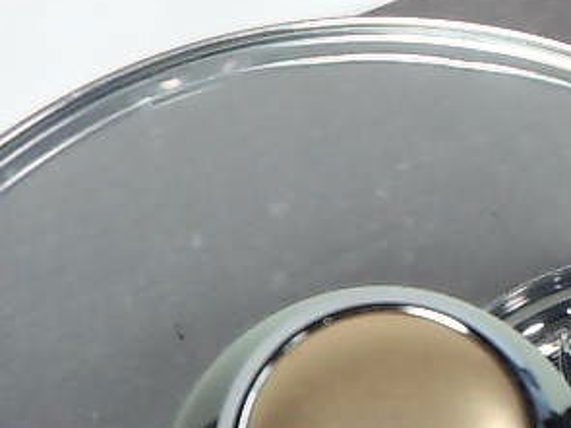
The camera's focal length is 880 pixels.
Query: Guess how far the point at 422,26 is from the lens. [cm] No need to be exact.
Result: 19 cm
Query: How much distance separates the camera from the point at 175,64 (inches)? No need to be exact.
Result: 8 in
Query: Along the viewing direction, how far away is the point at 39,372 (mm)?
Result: 605 mm
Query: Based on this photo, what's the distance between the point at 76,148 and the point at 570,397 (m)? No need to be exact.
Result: 0.12 m
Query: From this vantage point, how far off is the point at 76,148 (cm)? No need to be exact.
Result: 20 cm
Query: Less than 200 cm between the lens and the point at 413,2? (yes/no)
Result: Yes
